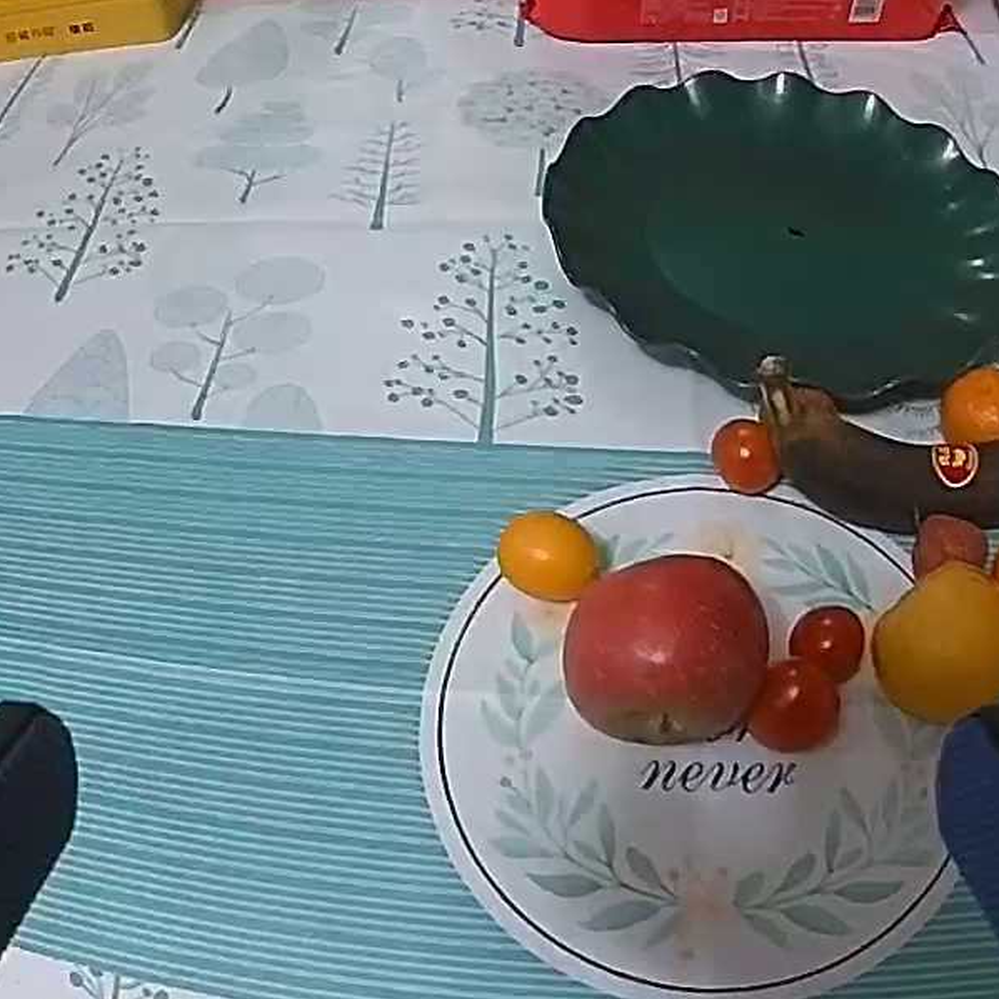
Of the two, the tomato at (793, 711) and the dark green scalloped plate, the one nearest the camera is the tomato.
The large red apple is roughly 0.06m across.
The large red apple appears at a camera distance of 0.30m.
